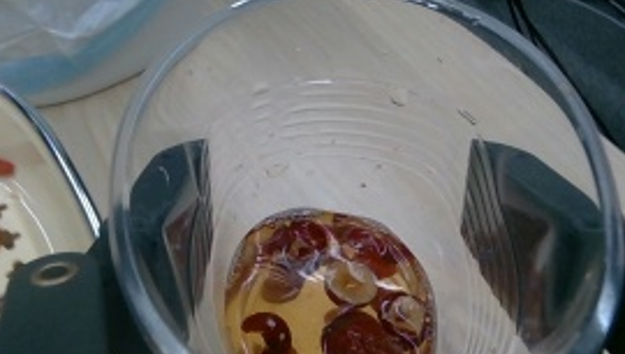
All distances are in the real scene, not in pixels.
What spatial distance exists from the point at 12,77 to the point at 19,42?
0.031m

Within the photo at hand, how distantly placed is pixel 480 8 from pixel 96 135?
161.5cm

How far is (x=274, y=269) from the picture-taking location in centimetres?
10.1

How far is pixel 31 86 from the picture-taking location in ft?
0.947

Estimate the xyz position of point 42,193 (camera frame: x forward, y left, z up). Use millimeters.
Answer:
(167, 91, -5)

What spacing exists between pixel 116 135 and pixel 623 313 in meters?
0.303

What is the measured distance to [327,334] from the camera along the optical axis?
9.4 cm

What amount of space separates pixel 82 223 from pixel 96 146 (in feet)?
0.541

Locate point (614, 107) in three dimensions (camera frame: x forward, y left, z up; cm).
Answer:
(152.3, -90.6, 21.0)

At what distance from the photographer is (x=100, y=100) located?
0.331 metres

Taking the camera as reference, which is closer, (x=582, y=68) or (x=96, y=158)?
(x=96, y=158)

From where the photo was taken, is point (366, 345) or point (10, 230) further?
point (10, 230)

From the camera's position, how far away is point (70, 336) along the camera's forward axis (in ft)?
0.183

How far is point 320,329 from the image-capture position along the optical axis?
9.4 centimetres

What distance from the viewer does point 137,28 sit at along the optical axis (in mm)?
296

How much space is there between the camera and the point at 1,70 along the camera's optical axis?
269 mm

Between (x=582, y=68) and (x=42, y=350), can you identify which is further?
(x=582, y=68)
